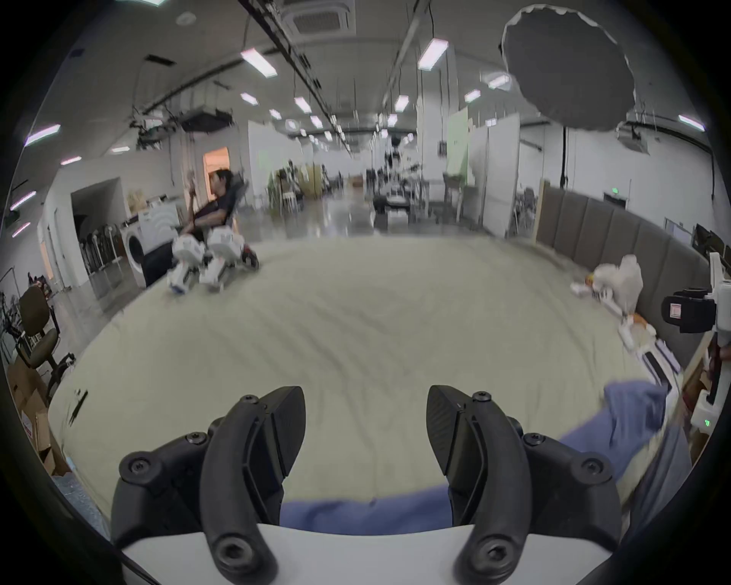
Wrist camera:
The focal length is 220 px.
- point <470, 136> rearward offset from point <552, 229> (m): 2.174
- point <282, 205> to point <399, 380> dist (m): 5.656
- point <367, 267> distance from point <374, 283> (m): 0.109
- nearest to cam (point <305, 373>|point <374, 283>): point <305, 373>
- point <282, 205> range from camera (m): 4.959
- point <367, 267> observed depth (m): 0.681
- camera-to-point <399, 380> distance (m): 0.314
